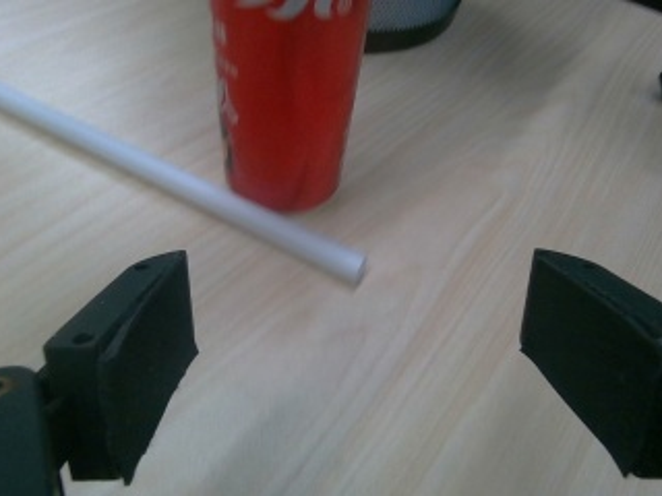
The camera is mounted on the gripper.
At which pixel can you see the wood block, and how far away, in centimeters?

I don't see the wood block anywhere in the frame.

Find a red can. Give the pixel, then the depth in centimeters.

(290, 98), 16.8 centimetres

